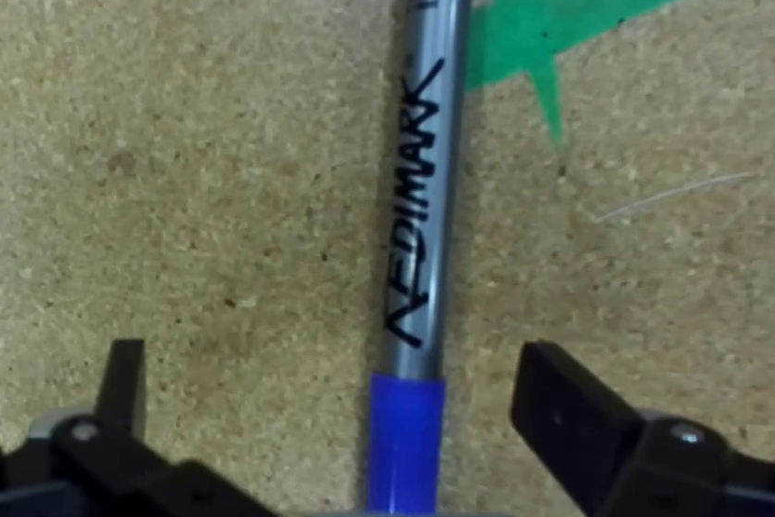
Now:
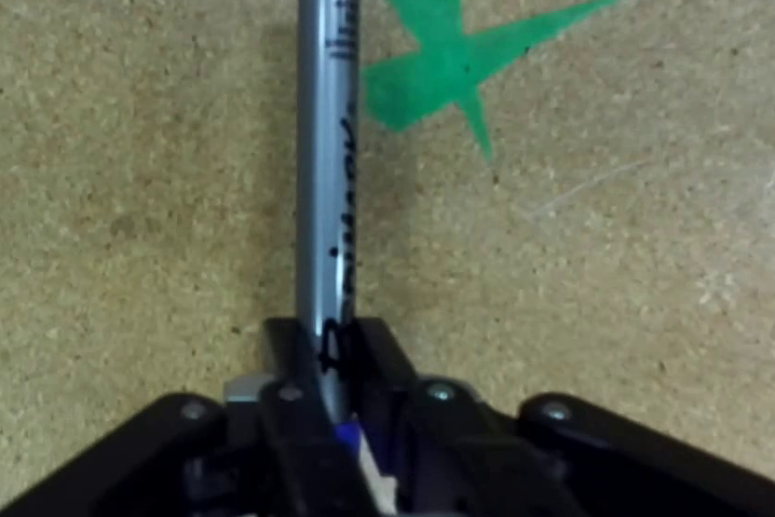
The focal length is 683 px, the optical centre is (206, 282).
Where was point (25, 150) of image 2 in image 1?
[31, 62]
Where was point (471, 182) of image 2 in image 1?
[532, 169]
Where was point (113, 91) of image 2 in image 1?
[135, 9]
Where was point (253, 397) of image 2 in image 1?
on the gripper
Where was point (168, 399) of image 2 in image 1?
on the gripper
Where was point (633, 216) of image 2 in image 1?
[729, 240]
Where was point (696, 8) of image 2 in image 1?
out of view
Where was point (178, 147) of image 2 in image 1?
[197, 81]
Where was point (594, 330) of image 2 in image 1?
[661, 371]
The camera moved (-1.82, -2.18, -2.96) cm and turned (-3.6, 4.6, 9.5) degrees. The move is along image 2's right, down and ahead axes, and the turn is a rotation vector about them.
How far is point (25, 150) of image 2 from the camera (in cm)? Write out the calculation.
Match in image 1: (31, 62)
Lens distortion: small
With the camera's turn undone = (31, 62) rotated by (3.6, -4.6, -9.5) degrees = (-73, 46)
Disparity in y = 46 − 150 = -104 px
Pixels from centre = 46 − 282 = -236 px
Depth = (focal length × move down − pixels from centre × move ahead) / disparity = (683 × (-2.18) − (-236) × (-2.96)) / (-104) = (-1488.94 − 698.56) / (-104) = -2187.5 / (-104) = 21.0 cm
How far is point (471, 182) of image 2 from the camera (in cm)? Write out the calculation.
Match in image 1: (532, 169)
Lens distortion: small
With the camera's turn undone = (532, 169) rotated by (3.6, -4.6, -9.5) degrees = (446, 82)
Disparity in y = 82 − 182 = -100 px
Pixels from centre = 82 − 282 = -200 px
Depth = (focal length × move down − pixels from centre × move ahead) / disparity = (683 × (-2.18) − (-200) × (-2.96)) / (-100) = (-1488.94 − 592) / (-100) = -2080.94 / (-100) = 20.8 cm
